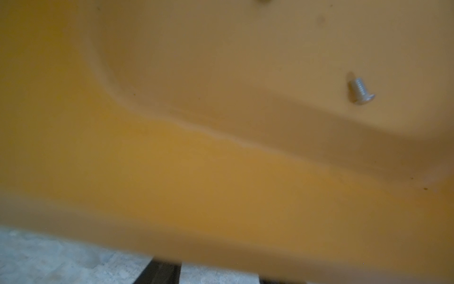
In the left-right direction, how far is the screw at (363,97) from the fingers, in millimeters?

Looks like 75 millimeters right.

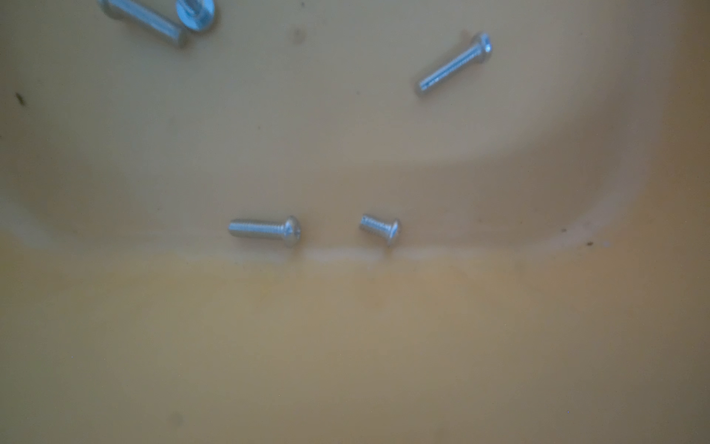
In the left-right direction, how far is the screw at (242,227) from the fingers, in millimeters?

Looks like 35 millimeters left.

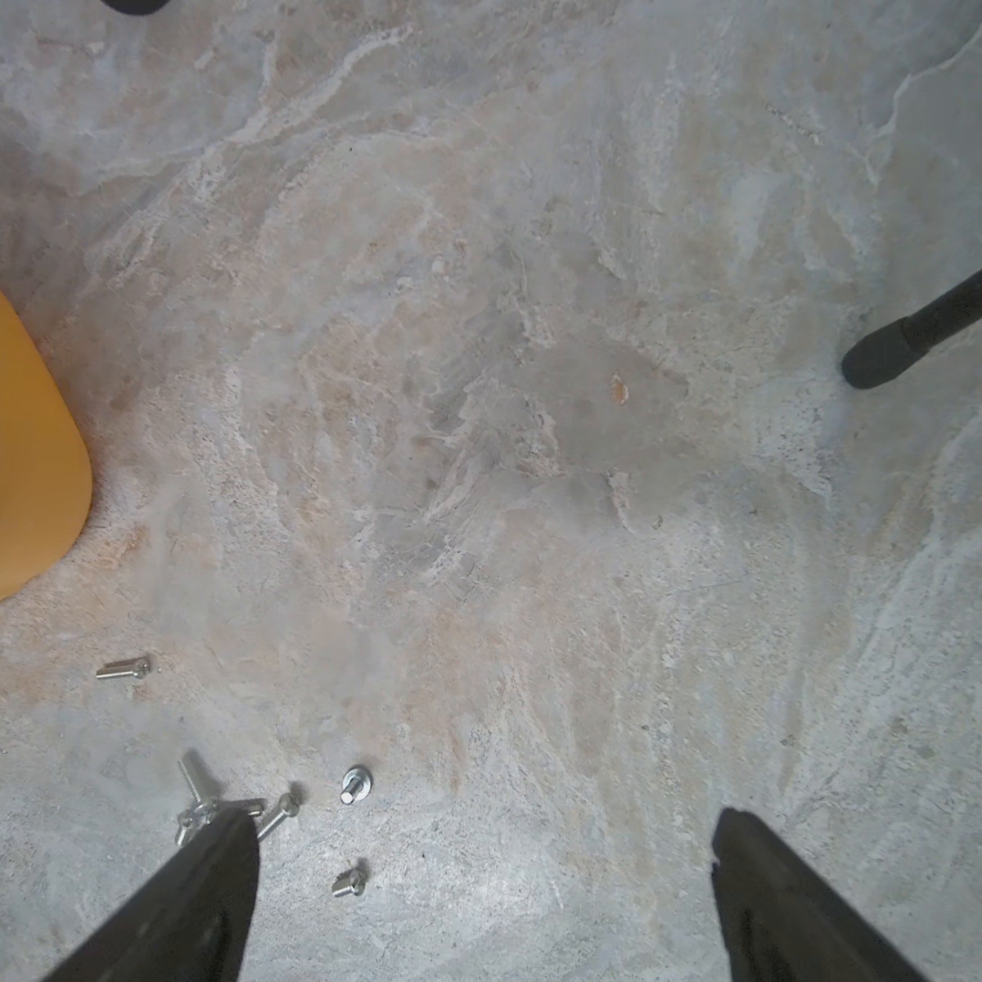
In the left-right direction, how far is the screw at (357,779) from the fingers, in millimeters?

Looks like 56 millimeters left.

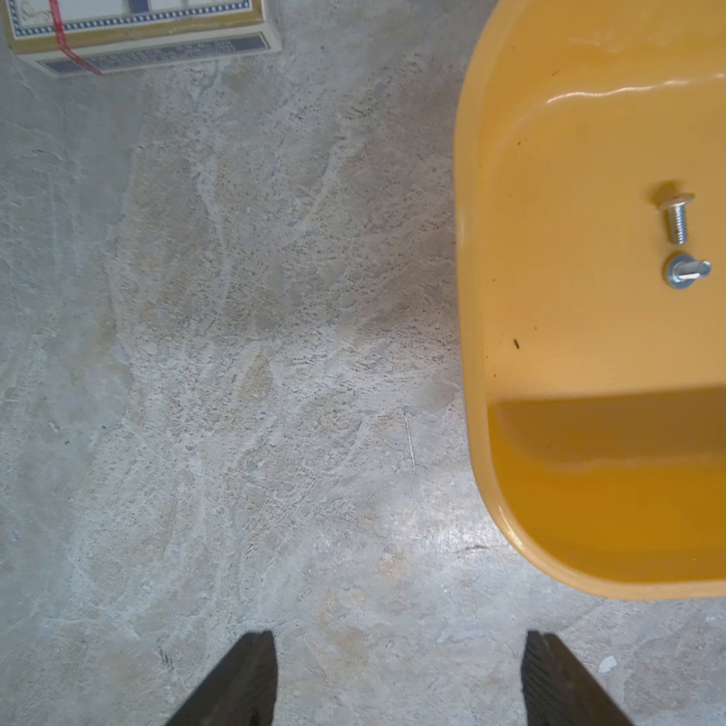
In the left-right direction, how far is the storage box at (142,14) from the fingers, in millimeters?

Looks like 84 millimeters left.

